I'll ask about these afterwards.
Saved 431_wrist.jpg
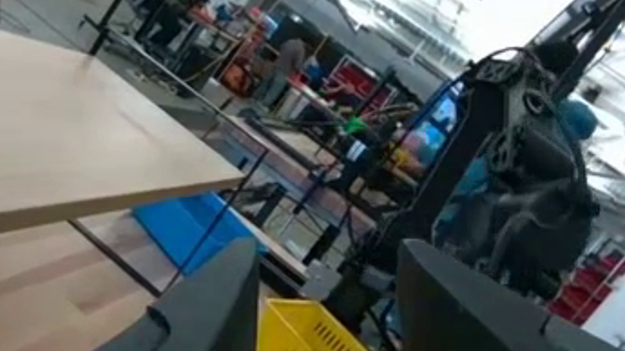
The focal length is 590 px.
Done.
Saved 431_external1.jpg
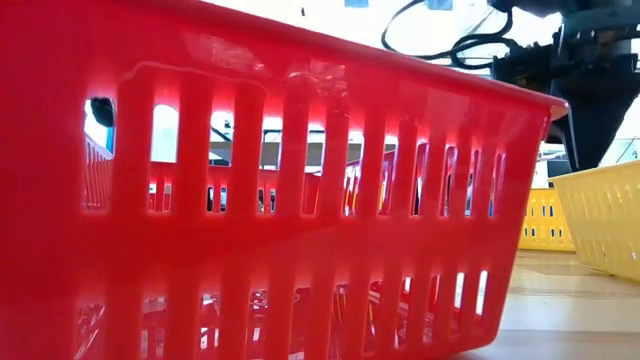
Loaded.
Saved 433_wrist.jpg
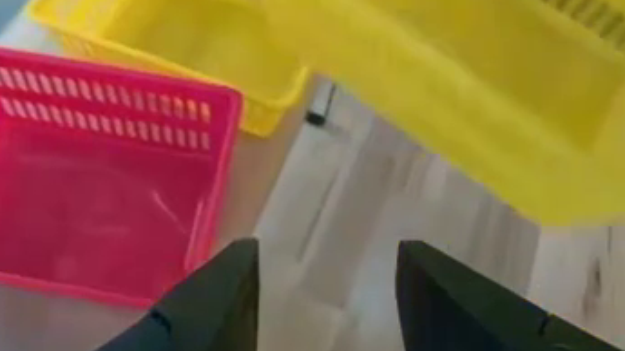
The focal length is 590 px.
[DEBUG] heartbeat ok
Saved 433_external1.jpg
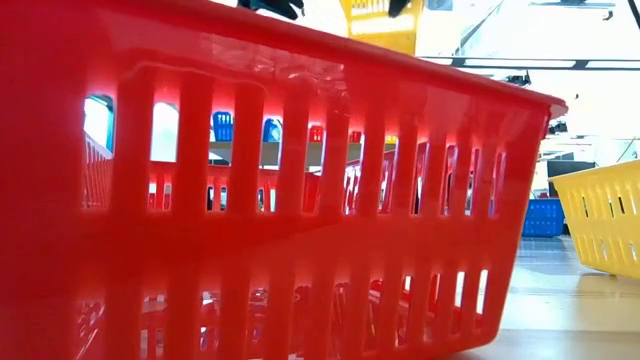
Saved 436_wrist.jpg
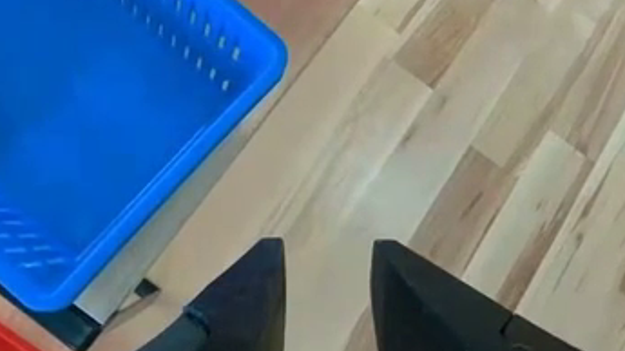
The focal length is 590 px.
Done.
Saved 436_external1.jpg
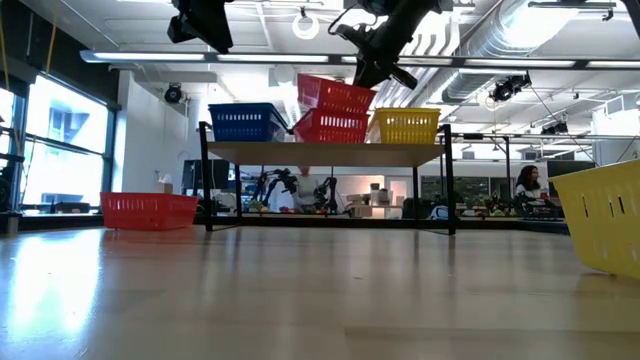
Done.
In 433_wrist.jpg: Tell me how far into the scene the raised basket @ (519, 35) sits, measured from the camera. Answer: Maybe 0.9 feet.
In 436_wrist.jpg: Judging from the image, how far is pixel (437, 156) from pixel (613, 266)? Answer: Best guess: 0.5 feet.
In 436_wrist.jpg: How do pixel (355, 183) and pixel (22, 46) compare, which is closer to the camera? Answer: Pixel (22, 46) is nearer.
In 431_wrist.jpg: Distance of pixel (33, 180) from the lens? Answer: Roughly 0.9 feet.
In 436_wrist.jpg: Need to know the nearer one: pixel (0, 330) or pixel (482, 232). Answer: Should be pixel (0, 330).
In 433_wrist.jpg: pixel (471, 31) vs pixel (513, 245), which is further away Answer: It would be pixel (513, 245).
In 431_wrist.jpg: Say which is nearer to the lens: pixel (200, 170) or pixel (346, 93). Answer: Pixel (200, 170) is in front.
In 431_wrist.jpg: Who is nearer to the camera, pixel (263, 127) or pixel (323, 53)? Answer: Pixel (263, 127) is nearer.
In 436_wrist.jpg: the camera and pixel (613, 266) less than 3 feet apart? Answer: Yes
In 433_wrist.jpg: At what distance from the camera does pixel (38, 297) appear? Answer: 0.9 feet from the camera.
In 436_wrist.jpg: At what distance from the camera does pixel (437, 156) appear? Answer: Its depth is about 1.4 feet.
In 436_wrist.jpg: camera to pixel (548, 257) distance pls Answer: 1.4 feet, roughly.
